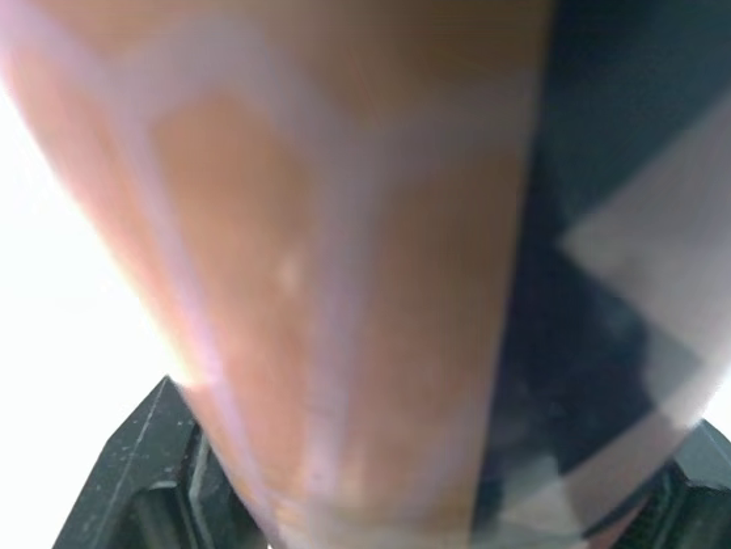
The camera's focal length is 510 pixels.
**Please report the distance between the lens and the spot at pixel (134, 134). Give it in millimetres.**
42 mm.

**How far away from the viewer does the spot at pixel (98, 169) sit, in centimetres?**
4.6 cm.

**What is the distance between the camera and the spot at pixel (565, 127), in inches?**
1.6 in.

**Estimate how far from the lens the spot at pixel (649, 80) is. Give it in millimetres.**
39 mm.

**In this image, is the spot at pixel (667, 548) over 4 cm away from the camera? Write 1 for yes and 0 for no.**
1

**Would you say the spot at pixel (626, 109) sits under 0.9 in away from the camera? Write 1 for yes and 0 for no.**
0

